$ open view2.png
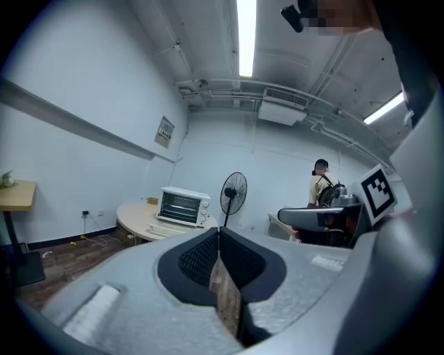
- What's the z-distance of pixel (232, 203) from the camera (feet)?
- 6.4 feet
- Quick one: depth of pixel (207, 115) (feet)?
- 8.7 feet
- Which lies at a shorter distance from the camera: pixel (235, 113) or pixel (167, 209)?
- Pixel (167, 209)
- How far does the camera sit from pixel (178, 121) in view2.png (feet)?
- 7.5 feet
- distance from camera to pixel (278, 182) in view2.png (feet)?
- 7.2 feet
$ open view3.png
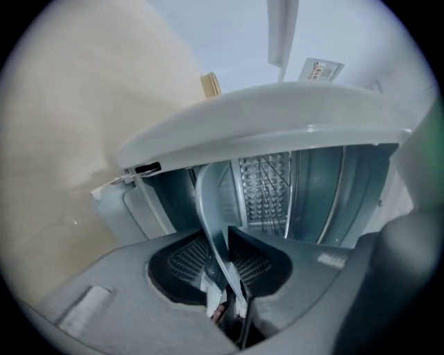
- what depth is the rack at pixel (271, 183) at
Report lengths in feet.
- 1.0 feet
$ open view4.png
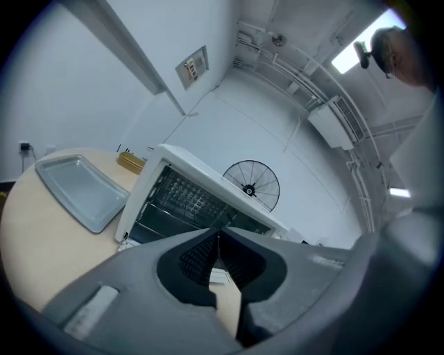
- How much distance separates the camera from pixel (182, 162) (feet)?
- 0.5 feet
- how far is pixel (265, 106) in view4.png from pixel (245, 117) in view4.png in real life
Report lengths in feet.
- 1.7 feet
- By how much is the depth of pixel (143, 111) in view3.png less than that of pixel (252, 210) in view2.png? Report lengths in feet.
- 6.8 feet
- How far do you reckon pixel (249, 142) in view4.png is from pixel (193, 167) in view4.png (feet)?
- 5.8 feet
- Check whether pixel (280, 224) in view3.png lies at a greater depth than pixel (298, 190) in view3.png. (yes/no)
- Yes
